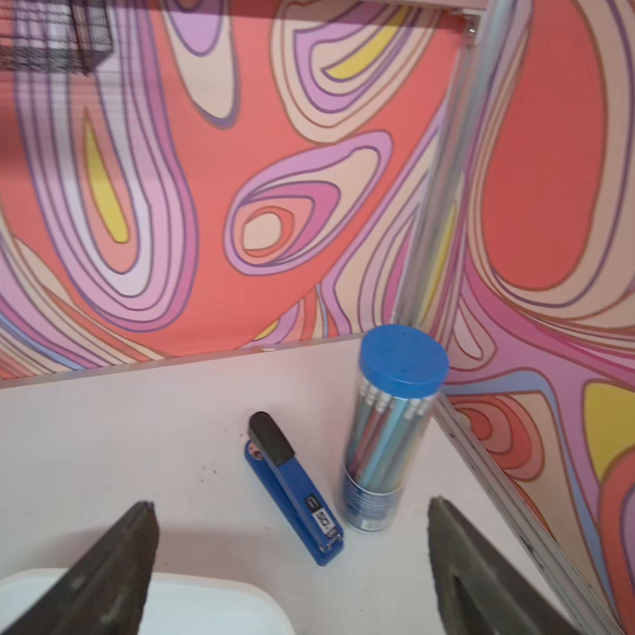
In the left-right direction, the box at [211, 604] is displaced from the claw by 6.3 cm to the left.
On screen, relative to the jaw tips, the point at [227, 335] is higher.
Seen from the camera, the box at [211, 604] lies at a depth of 26.2 cm.
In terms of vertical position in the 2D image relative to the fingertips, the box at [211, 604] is further down.
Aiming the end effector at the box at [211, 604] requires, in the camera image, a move down.
